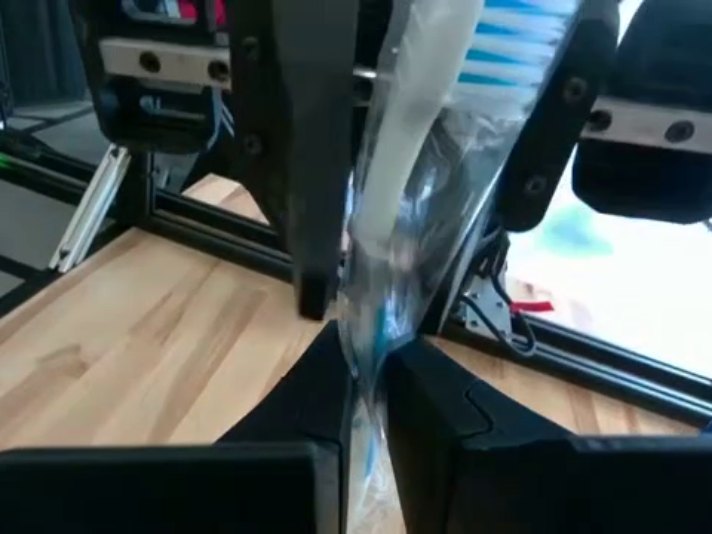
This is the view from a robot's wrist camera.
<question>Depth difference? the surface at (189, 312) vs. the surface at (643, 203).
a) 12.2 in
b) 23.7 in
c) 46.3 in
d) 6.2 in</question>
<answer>a</answer>
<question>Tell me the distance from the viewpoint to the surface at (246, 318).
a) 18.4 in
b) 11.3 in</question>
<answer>a</answer>
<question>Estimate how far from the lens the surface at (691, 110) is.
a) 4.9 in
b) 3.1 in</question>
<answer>a</answer>
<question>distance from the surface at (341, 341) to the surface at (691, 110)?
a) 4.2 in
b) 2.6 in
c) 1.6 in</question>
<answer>a</answer>
